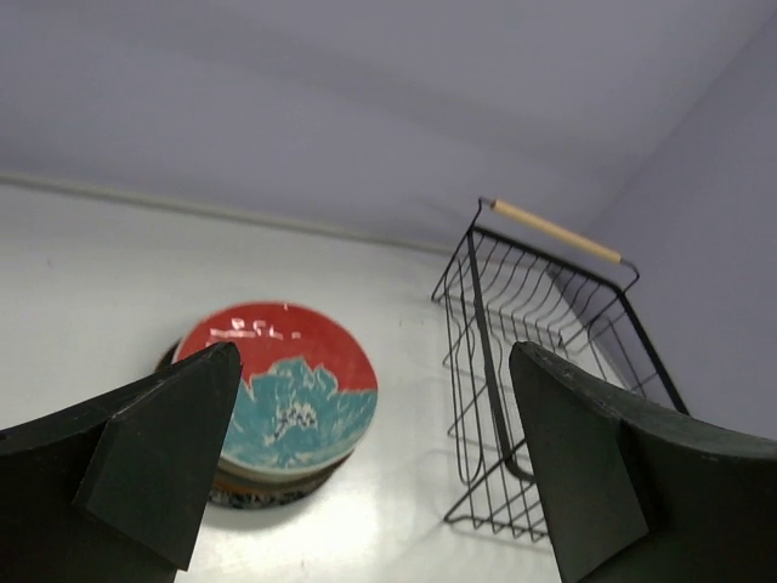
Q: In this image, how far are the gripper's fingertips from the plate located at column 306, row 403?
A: About 36.5 centimeters.
